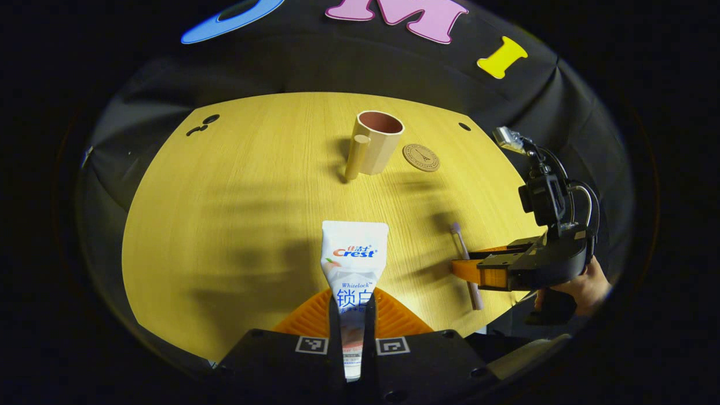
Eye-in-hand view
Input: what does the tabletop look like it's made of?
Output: The tabletop seems to be made of wood or a wood-effect laminate.
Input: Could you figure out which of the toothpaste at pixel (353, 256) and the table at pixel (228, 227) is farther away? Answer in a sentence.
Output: From the camera's viewpoint, the farther of the toothpaste at pixel (353, 256) and the table at pixel (228, 227) is the table.
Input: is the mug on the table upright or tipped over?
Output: The mug is standing upright.
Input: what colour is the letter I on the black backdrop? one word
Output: Yellow
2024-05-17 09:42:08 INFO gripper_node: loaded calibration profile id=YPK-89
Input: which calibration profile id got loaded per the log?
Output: The loaded calibration profile id is YPK-89.
